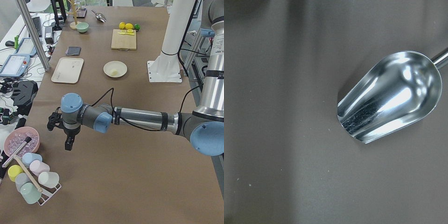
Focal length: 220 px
### what is distance between the scoop at 392,102 and the point at 259,89
A) 18 inches
B) 12 inches
C) 5 inches
D) 7 inches
D)

### Checking: how far is the scoop at 392,102 from my camera right now?
A) 42 inches
B) 12 inches
C) 6 inches
D) 22 inches
B)

### How much distance separates the camera from the point at 293,214?
A) 21 inches
B) 13 inches
B)

### At what distance from the camera does the point at 259,89 appear?
A) 18 inches
B) 12 inches
B)

### how about the point at 431,43, is it farther than 8 inches from the camera
A) No
B) Yes
B)

### Say the depth of the point at 387,29.
A) 12 inches
B) 8 inches
C) 20 inches
D) 32 inches
A)

### Could you estimate how far the point at 362,190 is from the camera?
A) 27 inches
B) 13 inches
C) 6 inches
D) 54 inches
B)

